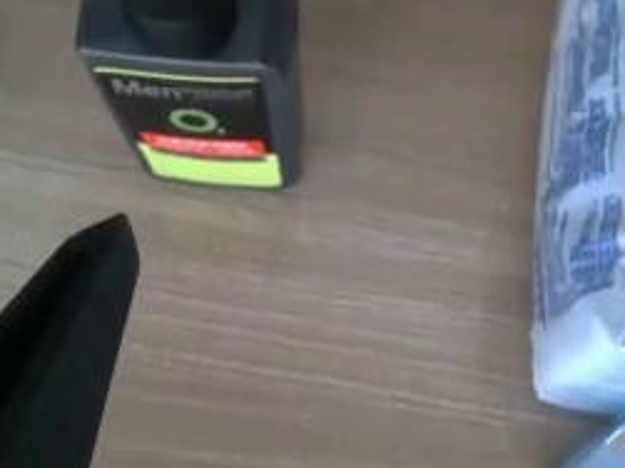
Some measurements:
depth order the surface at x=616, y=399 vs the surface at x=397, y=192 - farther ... the surface at x=397, y=192
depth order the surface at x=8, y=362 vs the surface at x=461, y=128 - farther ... the surface at x=461, y=128
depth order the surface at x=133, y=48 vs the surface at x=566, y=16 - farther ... the surface at x=566, y=16
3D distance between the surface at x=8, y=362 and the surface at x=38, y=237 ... 25.6 centimetres
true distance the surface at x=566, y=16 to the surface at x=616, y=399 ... 14.4 centimetres
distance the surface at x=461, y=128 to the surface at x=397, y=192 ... 4.2 centimetres
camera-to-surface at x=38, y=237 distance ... 33.7 centimetres
